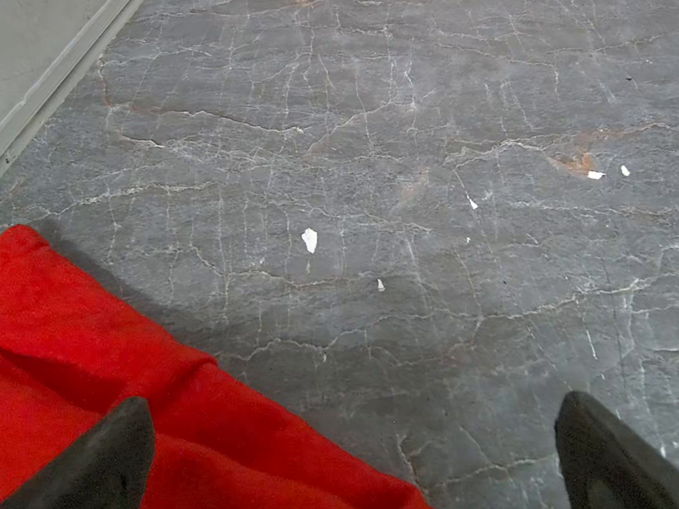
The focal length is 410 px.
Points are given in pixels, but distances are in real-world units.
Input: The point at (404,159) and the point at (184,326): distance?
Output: 0.111 metres.
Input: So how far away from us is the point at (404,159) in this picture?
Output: 0.185 metres.
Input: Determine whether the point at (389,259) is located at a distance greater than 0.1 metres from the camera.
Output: Yes.
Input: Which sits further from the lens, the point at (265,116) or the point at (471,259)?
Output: The point at (265,116).
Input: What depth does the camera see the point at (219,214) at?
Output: 0.178 metres.
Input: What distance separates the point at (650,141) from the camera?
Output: 0.181 metres.
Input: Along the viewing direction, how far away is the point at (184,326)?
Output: 0.159 metres.
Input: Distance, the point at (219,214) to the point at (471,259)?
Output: 0.106 metres.
